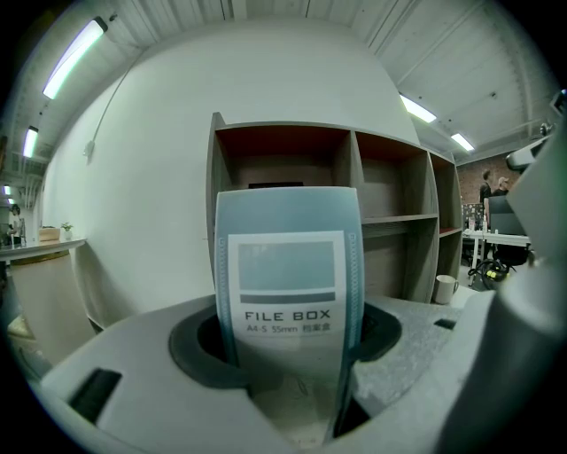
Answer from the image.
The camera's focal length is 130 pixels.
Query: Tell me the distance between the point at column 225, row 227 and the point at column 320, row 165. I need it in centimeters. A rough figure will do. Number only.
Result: 38
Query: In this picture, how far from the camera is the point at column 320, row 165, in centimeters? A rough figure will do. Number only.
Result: 38
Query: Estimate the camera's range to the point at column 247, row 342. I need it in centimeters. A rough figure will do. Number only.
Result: 6
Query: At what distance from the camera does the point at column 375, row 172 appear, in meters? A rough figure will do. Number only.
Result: 0.39
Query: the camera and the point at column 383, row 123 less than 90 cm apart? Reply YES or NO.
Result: YES
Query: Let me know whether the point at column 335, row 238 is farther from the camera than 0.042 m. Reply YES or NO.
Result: YES
